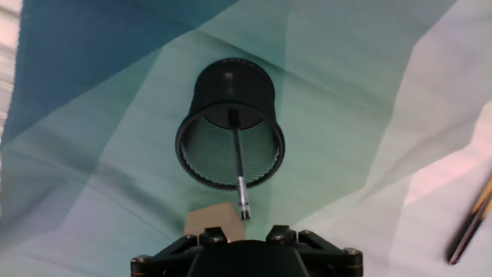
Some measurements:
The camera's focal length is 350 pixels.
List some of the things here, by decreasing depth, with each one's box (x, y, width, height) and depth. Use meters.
- black pen: [447, 176, 45, 89]; 0.483 m
- beige block: [184, 202, 62, 40]; 0.437 m
- black mesh pen holder: [175, 58, 109, 132]; 0.366 m

